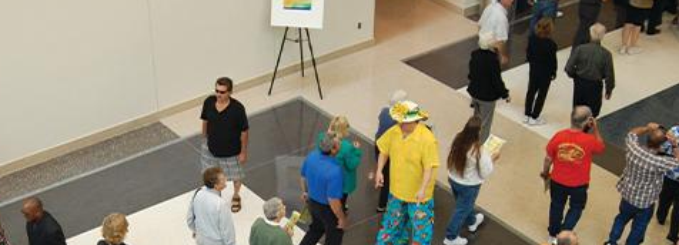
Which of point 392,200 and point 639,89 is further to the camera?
point 639,89

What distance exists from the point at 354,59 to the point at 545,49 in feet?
8.90

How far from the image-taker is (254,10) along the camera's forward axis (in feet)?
35.3

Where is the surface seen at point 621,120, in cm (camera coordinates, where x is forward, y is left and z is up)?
(1081, -301, 3)

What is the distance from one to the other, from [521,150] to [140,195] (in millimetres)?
3882

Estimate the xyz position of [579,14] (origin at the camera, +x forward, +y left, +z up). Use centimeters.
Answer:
(1186, -283, 128)

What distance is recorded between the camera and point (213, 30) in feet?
34.5

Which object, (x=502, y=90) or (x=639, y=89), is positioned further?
(x=639, y=89)

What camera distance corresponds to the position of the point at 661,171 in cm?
792

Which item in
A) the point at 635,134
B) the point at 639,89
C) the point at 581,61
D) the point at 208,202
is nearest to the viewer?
the point at 208,202

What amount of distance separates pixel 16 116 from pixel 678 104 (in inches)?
279

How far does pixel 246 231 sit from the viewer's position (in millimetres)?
8645

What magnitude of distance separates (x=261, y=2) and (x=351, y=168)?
334 centimetres

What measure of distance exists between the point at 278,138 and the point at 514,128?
251cm

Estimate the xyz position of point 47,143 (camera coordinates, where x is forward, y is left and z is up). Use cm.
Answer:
(971, 295, -21)

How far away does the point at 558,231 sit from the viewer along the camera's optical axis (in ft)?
28.3

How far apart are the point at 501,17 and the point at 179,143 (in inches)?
141

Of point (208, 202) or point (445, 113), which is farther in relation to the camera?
point (445, 113)

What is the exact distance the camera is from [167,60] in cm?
1029

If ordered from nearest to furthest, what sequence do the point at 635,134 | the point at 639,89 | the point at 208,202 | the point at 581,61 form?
the point at 208,202, the point at 635,134, the point at 581,61, the point at 639,89

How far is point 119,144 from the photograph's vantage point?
33.0ft

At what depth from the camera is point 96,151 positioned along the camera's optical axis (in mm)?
9928

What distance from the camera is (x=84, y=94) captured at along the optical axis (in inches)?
385
